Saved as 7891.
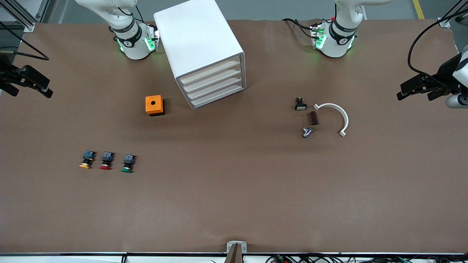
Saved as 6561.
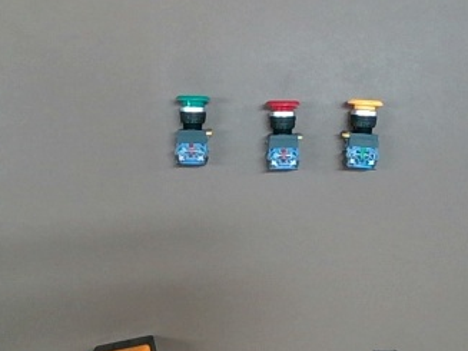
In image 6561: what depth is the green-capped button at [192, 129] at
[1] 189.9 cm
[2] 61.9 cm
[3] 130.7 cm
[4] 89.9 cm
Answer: 2
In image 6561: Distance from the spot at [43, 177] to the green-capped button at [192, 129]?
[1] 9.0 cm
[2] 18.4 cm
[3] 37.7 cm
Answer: 2
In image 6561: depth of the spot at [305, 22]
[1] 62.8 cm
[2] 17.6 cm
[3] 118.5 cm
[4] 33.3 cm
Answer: 1
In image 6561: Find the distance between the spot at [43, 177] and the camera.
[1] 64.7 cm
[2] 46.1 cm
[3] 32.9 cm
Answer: 1
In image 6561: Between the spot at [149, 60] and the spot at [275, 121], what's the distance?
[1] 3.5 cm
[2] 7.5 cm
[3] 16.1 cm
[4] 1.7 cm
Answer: 3
